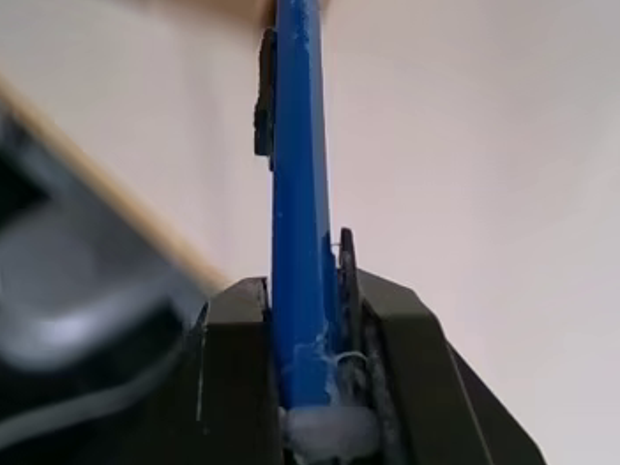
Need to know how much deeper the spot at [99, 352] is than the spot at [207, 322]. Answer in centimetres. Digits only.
35.3
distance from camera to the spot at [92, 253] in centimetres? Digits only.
41.9
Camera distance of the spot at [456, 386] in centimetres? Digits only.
7.0
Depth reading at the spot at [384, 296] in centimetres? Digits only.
8.3
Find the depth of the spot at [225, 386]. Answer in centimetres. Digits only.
6.8
